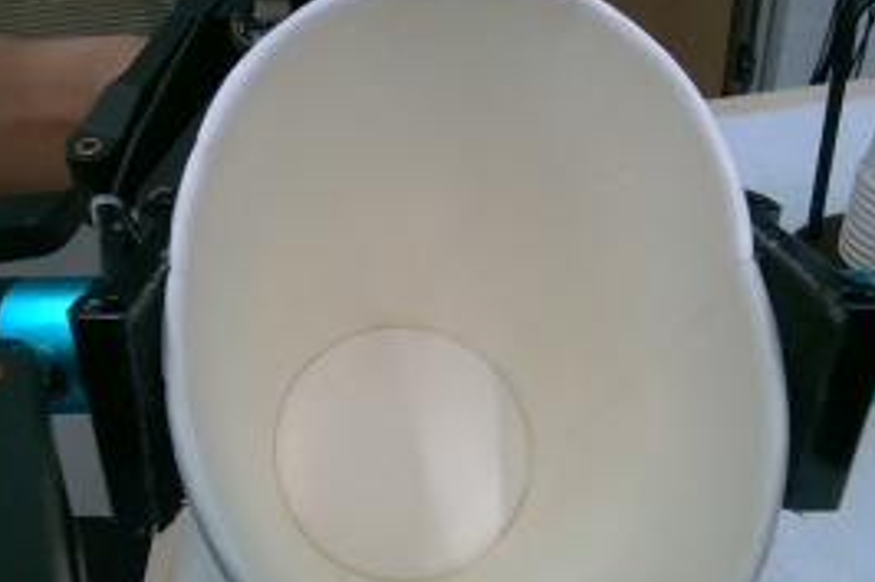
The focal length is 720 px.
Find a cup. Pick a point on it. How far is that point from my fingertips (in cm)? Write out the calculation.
Where the fingertips would meet: pixel (451, 310), depth ≈ 11.2 cm
Cup: pixel (472, 320), depth ≈ 16.9 cm
Ahead = object depth - fingertip depth = 16.9 - 11.2 = 5.7 cm
Right of the fingertips ≈ 0.9 cm
Down from the fingertips ≈ 0.6 cm
Straight-line distance = √(ahead² + right² + down²) = √(5.7² + 0.9² + 0.6²) = 5.8 cm
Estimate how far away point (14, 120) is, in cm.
30.4
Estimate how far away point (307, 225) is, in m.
0.131
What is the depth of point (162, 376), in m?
0.084
